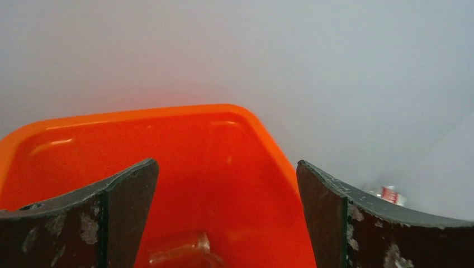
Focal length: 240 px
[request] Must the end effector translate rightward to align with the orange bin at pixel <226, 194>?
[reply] no
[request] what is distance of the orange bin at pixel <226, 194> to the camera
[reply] I'd estimate 421 millimetres.
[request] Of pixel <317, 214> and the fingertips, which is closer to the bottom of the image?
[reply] Pixel <317, 214> is nearer the bottom of the image than the fingertips.
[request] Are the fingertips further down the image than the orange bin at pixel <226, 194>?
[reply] No.
